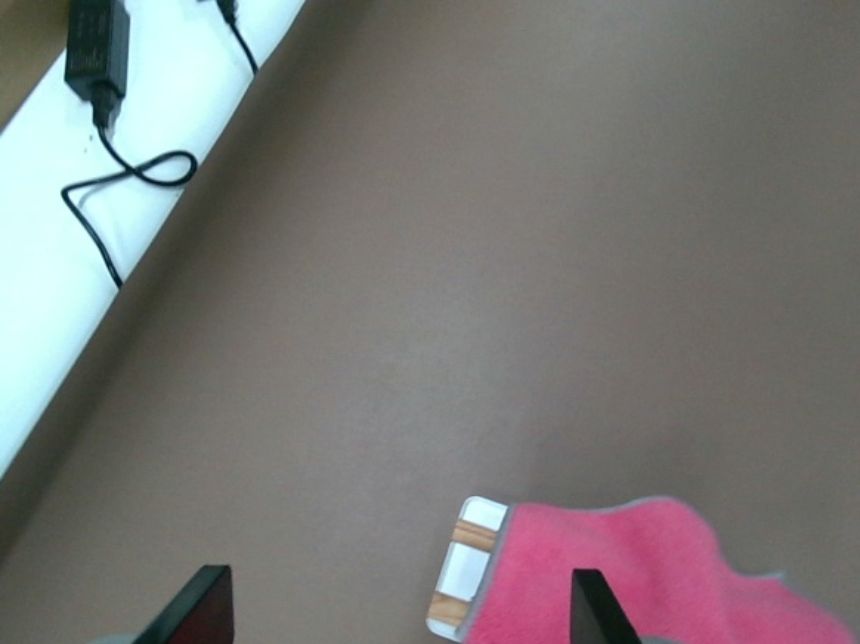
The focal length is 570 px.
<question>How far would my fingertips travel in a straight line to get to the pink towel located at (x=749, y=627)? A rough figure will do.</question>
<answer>About 26 centimeters straight-line.</answer>
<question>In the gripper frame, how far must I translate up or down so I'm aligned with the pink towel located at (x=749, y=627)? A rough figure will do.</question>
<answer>You'd move 10 centimeters down.</answer>
